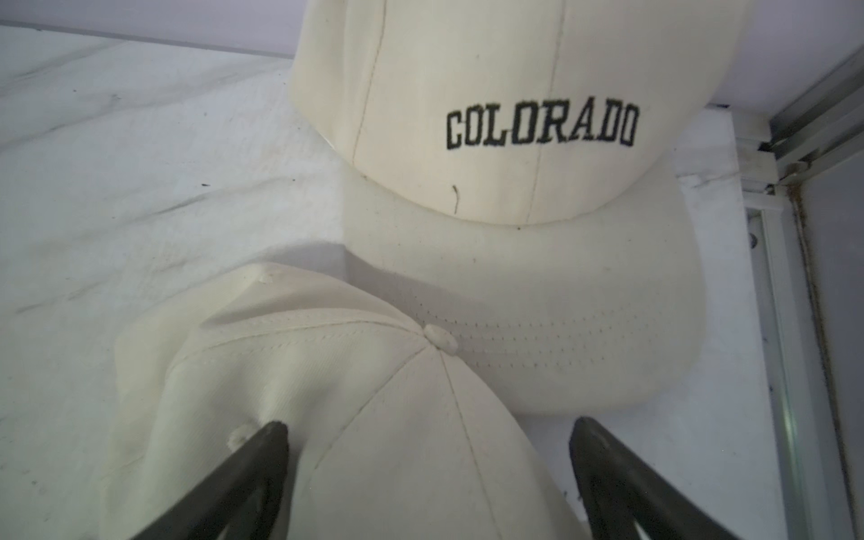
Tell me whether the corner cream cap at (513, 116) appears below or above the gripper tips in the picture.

above

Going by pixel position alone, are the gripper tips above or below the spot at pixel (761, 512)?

above

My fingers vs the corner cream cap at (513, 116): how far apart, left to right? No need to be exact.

right 31mm

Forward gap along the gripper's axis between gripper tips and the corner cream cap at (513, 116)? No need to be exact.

62mm

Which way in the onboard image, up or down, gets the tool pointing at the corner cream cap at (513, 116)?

up

